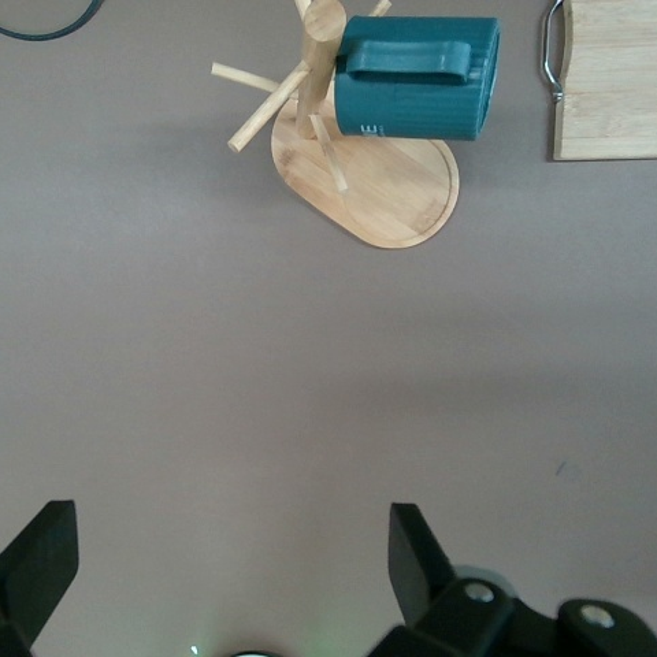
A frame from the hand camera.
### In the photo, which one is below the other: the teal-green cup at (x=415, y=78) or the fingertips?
the fingertips

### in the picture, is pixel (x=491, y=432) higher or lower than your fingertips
higher

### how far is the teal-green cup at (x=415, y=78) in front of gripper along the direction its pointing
18.9 centimeters

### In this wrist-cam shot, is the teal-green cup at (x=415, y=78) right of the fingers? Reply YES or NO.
YES

